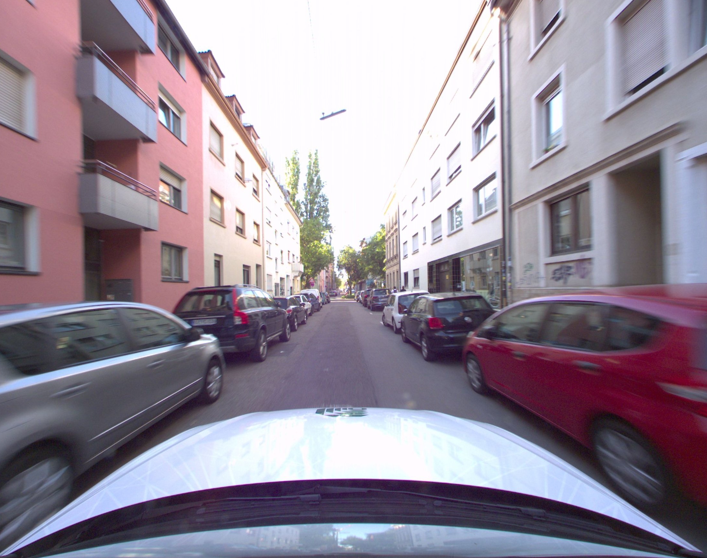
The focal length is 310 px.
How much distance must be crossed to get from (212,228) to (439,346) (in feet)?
40.9

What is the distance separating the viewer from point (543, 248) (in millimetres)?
9205

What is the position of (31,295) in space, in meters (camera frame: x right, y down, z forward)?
(-6.42, 0.32, 5.87)

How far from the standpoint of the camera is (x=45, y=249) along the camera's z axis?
6.22 metres

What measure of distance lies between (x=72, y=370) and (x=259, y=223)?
72.8ft

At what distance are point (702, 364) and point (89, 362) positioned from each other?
425 cm

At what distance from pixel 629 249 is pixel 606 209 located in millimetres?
972

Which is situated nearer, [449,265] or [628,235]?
[628,235]

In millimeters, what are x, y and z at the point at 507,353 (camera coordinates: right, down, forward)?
(1856, 900, 3869)

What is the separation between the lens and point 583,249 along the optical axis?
7.95 metres

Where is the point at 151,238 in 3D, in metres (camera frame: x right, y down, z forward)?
(-6.55, -1.30, 9.84)

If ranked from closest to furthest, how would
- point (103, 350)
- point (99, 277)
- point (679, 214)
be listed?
point (103, 350) < point (679, 214) < point (99, 277)

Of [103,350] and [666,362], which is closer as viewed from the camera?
[666,362]

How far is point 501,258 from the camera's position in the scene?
38.0 feet

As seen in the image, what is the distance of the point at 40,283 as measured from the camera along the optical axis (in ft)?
19.9

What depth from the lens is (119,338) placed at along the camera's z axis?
286 cm

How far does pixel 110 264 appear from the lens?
9.29 metres

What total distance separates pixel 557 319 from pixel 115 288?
11.0 m

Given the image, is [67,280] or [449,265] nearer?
[67,280]

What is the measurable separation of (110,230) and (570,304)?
1156 cm

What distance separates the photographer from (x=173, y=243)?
1122 cm

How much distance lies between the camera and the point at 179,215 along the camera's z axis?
38.1 feet

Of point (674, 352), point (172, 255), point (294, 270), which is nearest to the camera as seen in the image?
point (674, 352)
